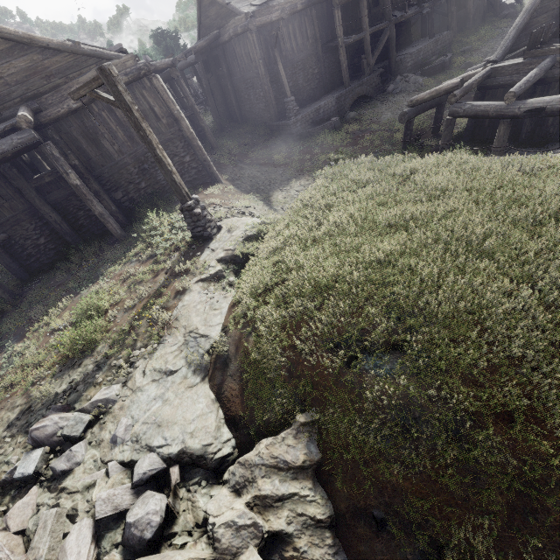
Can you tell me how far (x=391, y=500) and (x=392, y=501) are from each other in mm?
19

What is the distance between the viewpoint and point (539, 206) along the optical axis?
428 centimetres

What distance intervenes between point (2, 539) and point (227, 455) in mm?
3158

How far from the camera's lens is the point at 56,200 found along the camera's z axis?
1192cm

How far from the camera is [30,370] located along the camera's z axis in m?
6.92

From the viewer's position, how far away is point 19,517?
4.14 metres

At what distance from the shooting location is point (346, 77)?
1966cm

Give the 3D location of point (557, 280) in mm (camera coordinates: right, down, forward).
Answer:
(3676, 6, 3705)

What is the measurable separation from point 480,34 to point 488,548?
34.3 m

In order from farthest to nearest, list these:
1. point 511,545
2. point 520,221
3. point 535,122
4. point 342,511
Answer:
point 535,122 → point 520,221 → point 342,511 → point 511,545

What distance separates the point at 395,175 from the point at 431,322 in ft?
14.2

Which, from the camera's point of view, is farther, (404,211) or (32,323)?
(32,323)

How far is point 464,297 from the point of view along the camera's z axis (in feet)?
13.0

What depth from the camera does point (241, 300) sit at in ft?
20.6

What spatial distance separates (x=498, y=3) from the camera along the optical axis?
26.4m

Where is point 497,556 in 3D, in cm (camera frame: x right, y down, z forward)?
(226, 287, 291)

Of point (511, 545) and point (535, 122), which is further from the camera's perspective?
point (535, 122)

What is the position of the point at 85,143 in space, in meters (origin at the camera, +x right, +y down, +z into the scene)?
(-8.12, -5.71, 11.68)

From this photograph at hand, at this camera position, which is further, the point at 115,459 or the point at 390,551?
the point at 115,459

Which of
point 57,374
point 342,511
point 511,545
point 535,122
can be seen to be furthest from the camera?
point 535,122

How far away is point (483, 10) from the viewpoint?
2572cm

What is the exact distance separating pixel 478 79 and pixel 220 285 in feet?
45.6

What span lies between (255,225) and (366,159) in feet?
12.9
